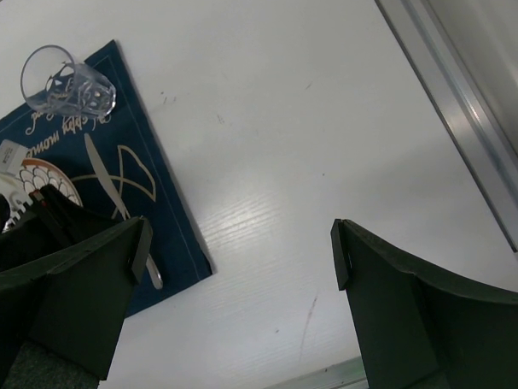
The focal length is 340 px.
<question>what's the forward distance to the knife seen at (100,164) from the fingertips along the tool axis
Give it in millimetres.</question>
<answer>Approx. 251 mm.</answer>
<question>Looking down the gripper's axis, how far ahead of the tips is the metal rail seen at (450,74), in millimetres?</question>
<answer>Approx. 262 mm.</answer>
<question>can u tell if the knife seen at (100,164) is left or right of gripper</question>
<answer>Left.</answer>
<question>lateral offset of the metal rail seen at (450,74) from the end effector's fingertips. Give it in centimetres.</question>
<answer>23.2 cm right.</answer>
